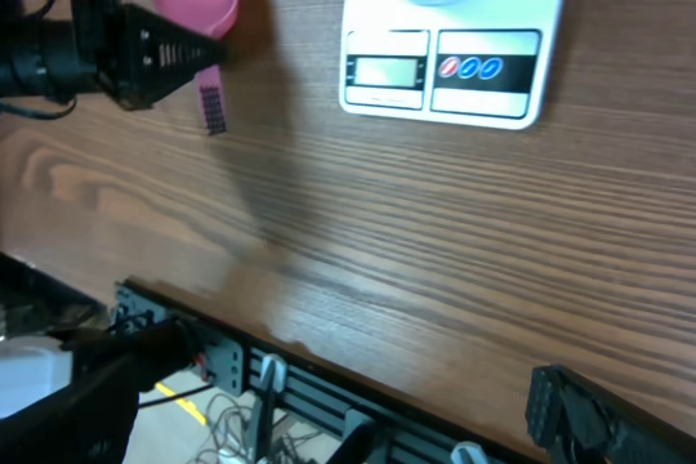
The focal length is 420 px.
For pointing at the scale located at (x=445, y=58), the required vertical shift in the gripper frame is up.
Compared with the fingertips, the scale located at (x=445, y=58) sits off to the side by 7cm to the right.
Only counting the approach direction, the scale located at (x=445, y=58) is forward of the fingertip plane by 24cm.
